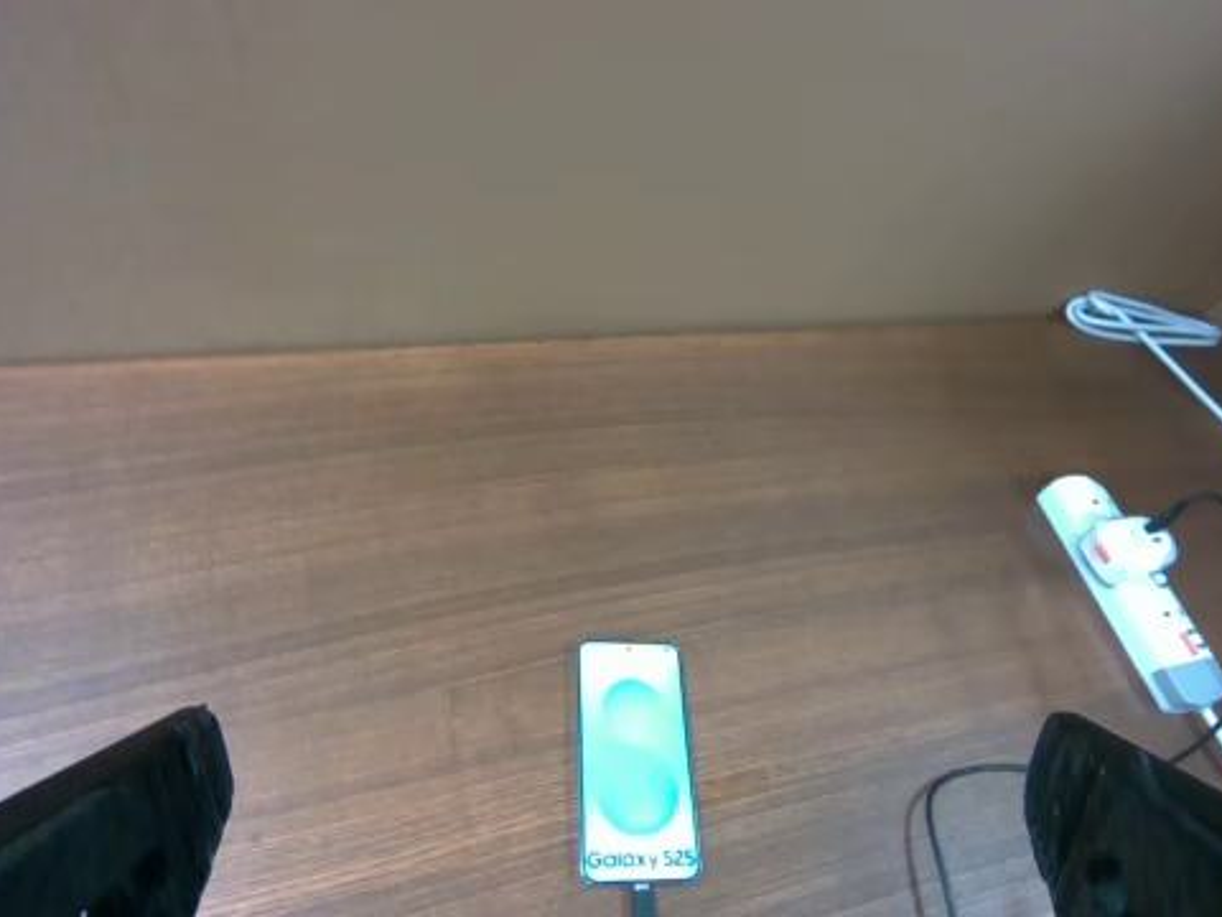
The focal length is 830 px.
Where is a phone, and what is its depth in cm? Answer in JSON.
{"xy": [642, 829], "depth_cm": 48.4}
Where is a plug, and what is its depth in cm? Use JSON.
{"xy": [1129, 551], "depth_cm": 64.5}
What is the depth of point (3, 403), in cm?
54.4
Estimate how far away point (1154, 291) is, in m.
0.925
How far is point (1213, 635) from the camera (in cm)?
68.9
